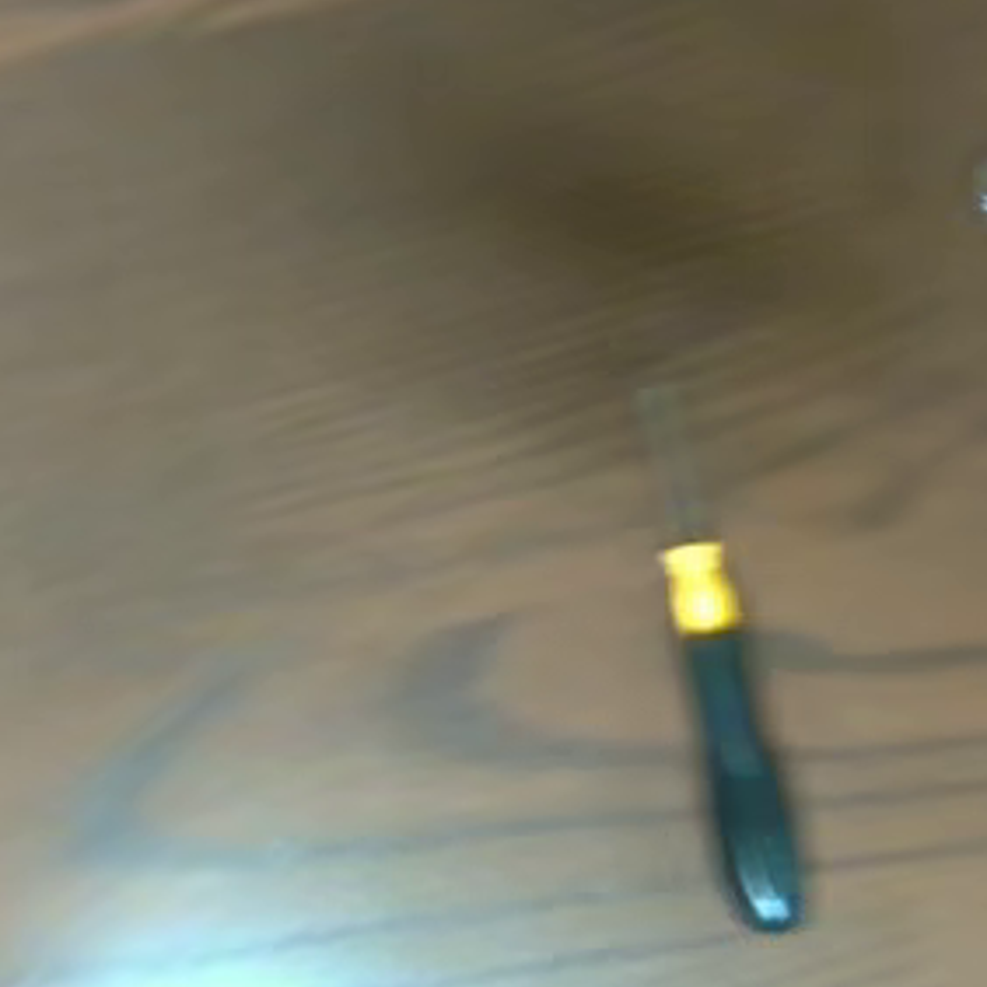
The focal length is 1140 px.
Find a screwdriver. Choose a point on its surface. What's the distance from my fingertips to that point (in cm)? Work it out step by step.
Where the fingertips would meet: at (484, 982), depth ~ 9.5 cm
Screwdriver: at (750, 803), depth ~ 28.4 cm
Forward = object depth - fingertip depth = 28.4 - 9.5 = 18.9 cm
Right of the fingertips ~ 6.6 cm
Down from the fingertips ~ 2.5 cm
Total distance = sqrt(forward**2 + right**2 + down**2) = sqrt(18.9**2 + 6.6**2 + 2.5**2) = 20.2 cm
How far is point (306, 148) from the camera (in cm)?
31.5
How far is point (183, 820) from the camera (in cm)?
29.9
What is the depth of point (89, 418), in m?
0.309
